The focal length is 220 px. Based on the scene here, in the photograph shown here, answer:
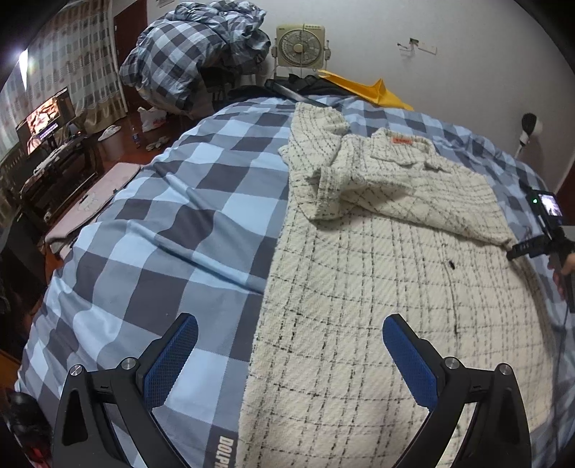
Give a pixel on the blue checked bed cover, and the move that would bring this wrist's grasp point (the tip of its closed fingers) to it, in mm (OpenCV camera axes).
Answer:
(173, 223), offset (-183, -74, 176)

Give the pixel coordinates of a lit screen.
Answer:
(45, 119)

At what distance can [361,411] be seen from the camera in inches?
6.61

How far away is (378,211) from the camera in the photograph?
12.83 inches

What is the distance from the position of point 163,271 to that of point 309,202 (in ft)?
0.742

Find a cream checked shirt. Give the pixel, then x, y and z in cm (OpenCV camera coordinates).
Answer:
(377, 288), at (10.3, 4.7, 24.7)

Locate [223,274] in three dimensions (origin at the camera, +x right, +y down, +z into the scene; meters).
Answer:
(-0.082, 0.030, 0.257)

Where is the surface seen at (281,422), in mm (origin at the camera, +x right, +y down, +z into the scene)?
(-10, 163, 163)

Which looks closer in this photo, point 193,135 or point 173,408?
point 173,408

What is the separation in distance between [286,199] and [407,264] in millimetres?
208

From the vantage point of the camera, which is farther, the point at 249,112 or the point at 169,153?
the point at 249,112

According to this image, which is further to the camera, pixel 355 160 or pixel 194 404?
pixel 355 160

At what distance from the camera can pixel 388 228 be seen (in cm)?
31.0

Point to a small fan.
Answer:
(301,45)

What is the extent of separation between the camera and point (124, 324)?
0.693 ft

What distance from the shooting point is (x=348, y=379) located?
18.7 centimetres

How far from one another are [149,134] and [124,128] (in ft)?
2.504

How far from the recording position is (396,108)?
649 millimetres

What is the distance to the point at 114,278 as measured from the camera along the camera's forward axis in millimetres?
244

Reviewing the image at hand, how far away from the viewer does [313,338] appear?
211 millimetres

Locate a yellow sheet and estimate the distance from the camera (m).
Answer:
(374, 92), 0.636 m

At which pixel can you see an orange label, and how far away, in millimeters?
(401, 139), 501 millimeters

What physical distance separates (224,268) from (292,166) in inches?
8.47
